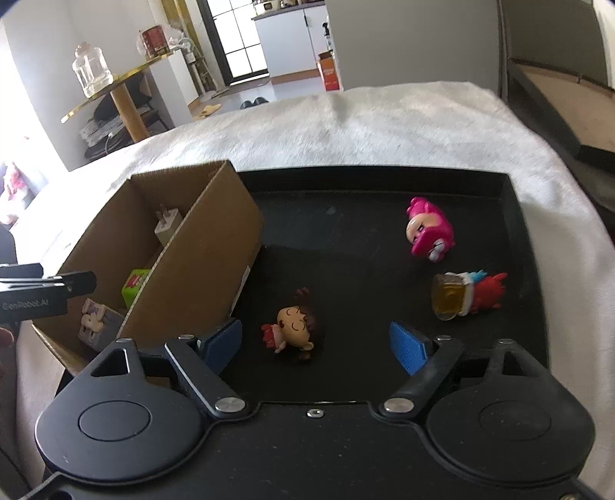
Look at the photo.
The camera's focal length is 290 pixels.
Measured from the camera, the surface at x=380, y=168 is 277 millimetres away.
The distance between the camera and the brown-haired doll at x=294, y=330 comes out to 187 millimetres.
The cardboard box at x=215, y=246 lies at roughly 198 millimetres from the camera.
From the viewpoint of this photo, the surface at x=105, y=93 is 679 millimetres away.
